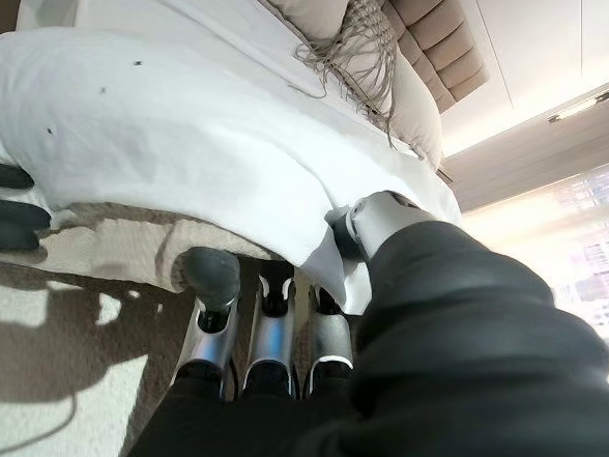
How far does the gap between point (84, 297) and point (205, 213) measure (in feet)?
0.815

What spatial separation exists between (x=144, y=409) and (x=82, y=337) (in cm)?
8.1

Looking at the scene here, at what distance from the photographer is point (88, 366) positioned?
0.843 ft

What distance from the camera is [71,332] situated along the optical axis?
25.7 cm

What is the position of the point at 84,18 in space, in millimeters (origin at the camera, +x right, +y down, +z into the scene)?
(-301, -288, 433)

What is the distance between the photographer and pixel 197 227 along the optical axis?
3.56 inches

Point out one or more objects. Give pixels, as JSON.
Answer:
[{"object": "duvet", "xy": [179, 122]}]

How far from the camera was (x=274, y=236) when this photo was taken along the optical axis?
89 millimetres

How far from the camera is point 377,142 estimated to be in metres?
1.161

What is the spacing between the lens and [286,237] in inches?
3.52

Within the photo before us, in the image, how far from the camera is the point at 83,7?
0.439m

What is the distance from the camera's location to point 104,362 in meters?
0.264

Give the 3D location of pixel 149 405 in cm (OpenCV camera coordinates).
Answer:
(-13.3, 15.3, 27.3)
